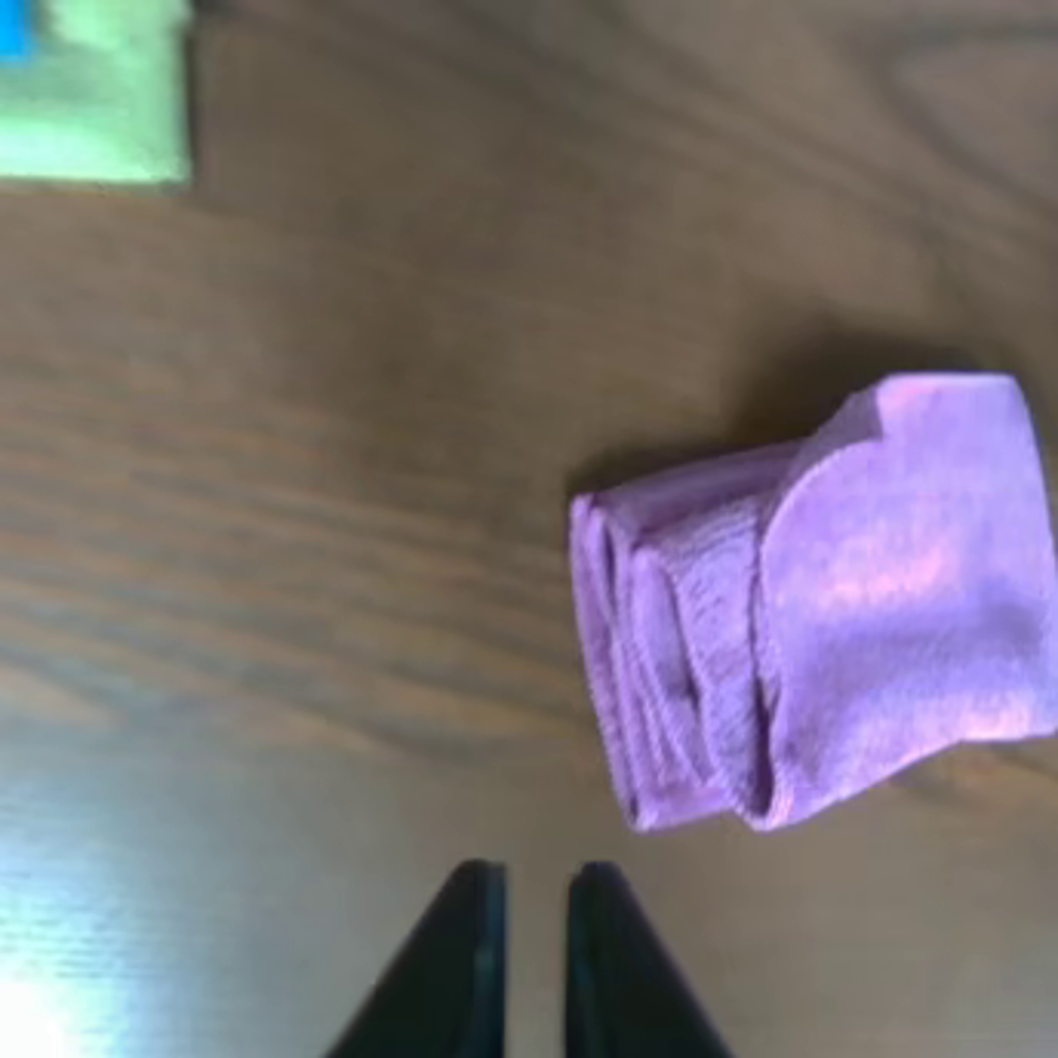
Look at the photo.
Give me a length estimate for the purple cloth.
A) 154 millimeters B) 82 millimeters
A
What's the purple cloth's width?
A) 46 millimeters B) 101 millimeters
B
